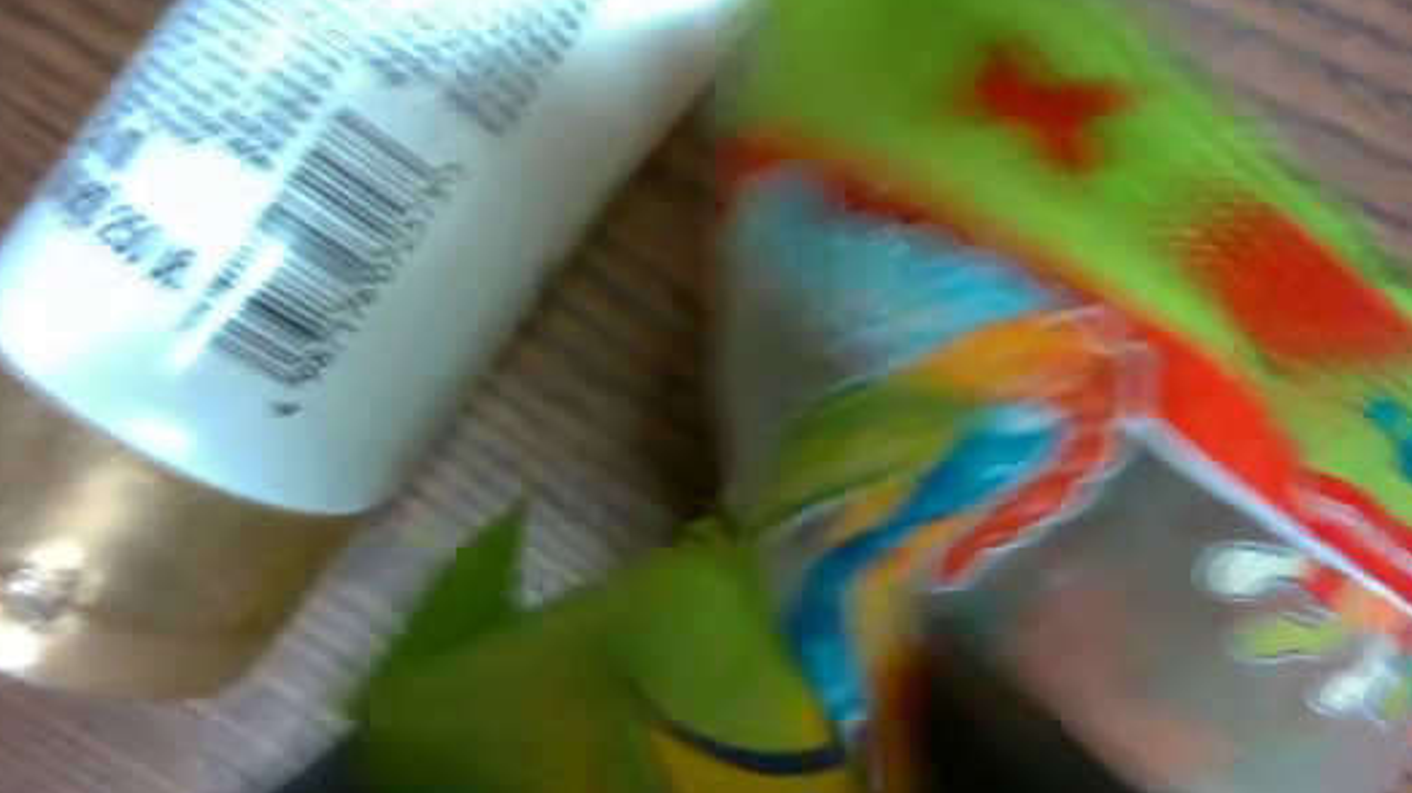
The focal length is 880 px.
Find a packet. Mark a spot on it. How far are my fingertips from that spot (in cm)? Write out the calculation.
Where the fingertips would meet: pixel (705, 660), depth ≈ 9.5 cm
Packet: pixel (1289, 462), depth ≈ 12.6 cm
Ahead = object depth − fingertip depth = 12.6 − 9.5 = 3.1 cm
Right of the fingertips ≈ 8.5 cm
Down from the fingertips ≈ -1.7 cm
Straight-line distance = √(ahead² + right² + down²) = √(3.1² + 8.5² + (-1.7)²) = 9.2 cm
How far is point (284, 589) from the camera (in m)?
0.095
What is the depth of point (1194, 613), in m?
0.129
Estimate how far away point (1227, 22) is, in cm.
12.7
